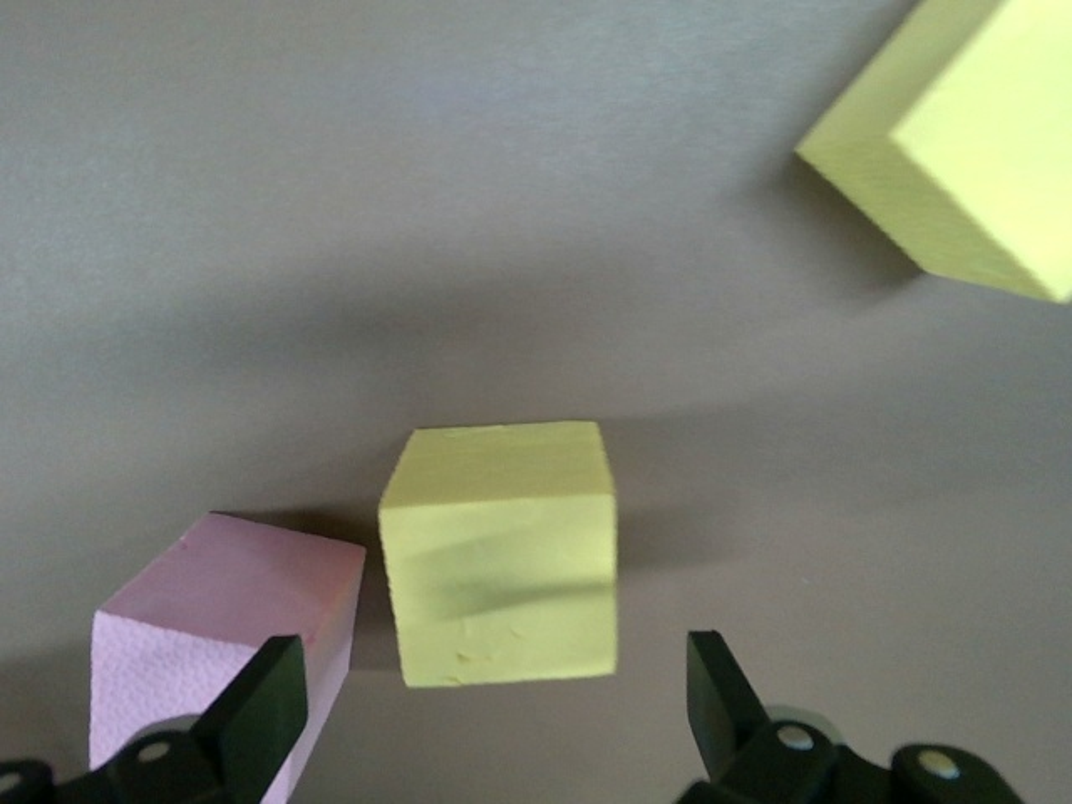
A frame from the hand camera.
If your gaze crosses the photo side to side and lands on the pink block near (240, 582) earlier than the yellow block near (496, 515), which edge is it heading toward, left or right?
right
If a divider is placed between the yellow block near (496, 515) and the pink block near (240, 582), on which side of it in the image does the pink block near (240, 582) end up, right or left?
left
